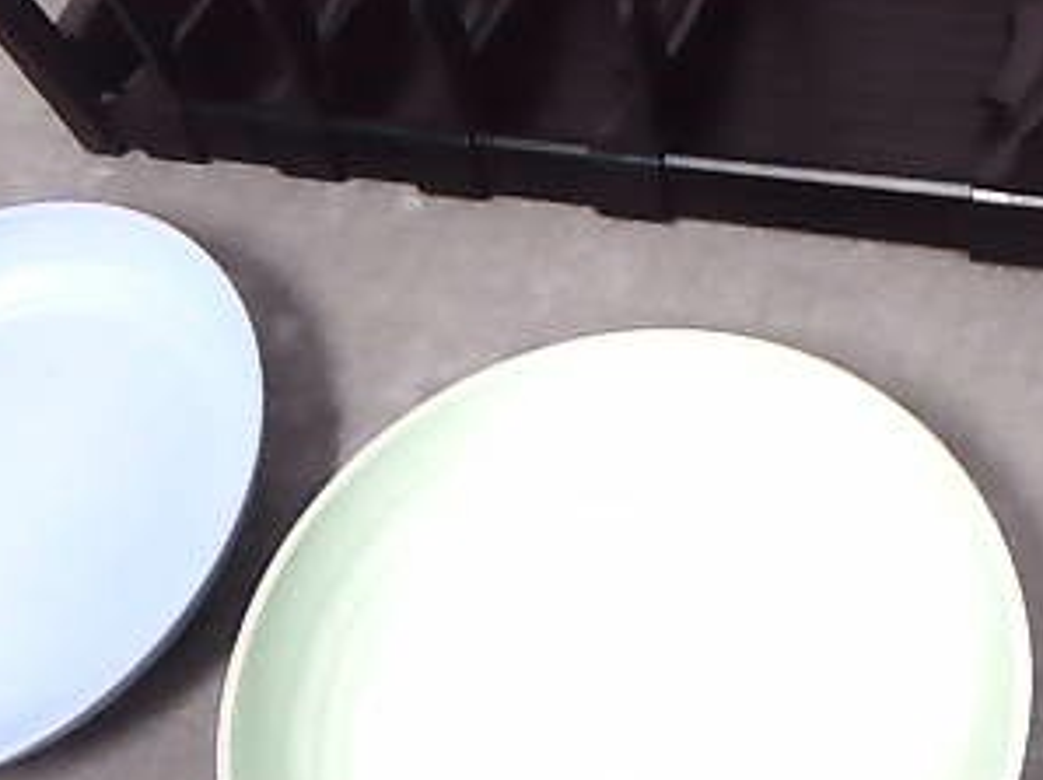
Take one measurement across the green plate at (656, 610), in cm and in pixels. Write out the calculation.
Real span ≈ 19.9 cm
Edges: (237, 650), (1025, 725)
Span in pixels = √((1025 - 237)² + (725 - 650)²) = 792 px
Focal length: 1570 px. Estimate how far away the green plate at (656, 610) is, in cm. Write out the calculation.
Distance from the camera = focal length × real span / span in pixels = 1570 × 19.9 / 792 = 39.4 cm
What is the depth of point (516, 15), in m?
0.49
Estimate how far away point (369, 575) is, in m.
0.44
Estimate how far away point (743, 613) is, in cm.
40.2
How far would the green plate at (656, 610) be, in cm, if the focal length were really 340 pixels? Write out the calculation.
Distance from the camera = focal length × real span / span in pixels = 340 × 19.9 / 792 = 8.5 cm
